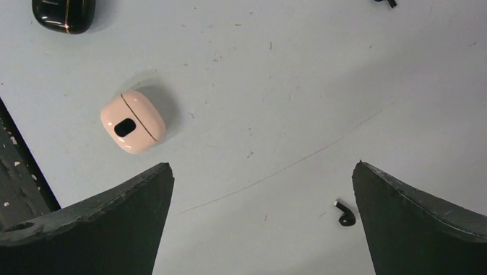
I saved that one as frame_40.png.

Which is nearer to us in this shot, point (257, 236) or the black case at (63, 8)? The black case at (63, 8).
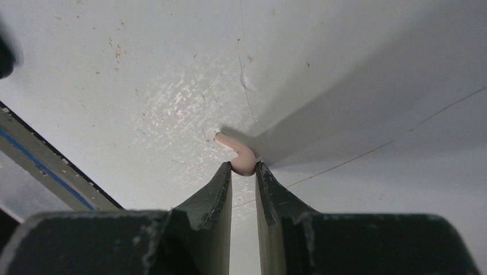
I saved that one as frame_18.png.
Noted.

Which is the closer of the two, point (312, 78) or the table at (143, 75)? Point (312, 78).
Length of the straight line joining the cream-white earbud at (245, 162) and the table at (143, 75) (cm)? ~8.1 centimeters.
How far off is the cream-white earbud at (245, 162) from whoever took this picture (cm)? ~14.8 centimeters.
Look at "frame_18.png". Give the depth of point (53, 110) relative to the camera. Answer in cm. ~21.8 centimeters.
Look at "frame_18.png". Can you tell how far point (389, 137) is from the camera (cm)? ~10.9 centimeters.
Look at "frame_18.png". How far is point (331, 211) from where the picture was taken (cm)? ~15.2 centimeters.
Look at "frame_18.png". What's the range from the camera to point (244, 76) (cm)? ~12.1 centimeters.
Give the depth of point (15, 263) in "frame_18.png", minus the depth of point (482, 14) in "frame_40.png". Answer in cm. -29.7 centimeters.
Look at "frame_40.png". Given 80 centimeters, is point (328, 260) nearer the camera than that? Yes.
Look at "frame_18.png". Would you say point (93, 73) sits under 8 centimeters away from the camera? No.
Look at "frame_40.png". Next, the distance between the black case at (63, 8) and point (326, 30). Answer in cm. ~23.5 centimeters.
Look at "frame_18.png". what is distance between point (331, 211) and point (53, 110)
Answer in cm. ~24.4 centimeters.
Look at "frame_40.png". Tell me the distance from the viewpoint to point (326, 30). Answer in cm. ~30.8 centimeters.
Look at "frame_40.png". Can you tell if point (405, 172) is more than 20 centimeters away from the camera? Yes.
